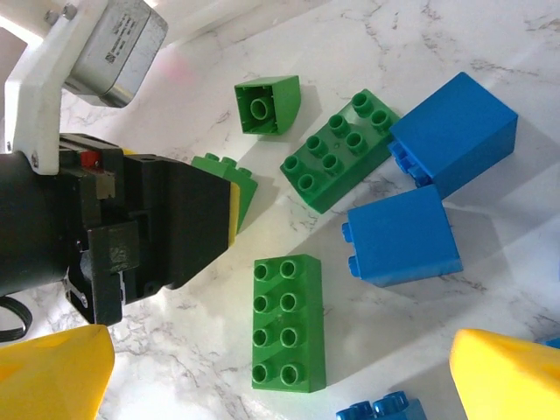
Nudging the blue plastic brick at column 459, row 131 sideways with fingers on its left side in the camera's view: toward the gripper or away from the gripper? away from the gripper
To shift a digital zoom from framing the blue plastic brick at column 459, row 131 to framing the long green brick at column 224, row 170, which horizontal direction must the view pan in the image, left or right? left
